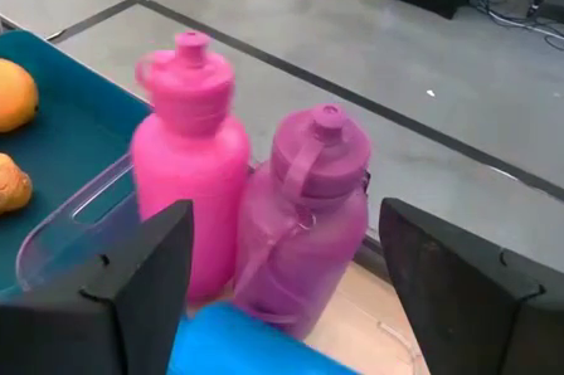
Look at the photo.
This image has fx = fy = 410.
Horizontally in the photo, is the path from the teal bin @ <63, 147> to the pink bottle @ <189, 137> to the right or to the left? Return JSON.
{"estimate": "right"}
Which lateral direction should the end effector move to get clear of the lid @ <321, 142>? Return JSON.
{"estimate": "left"}
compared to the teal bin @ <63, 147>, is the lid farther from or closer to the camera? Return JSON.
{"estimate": "closer"}
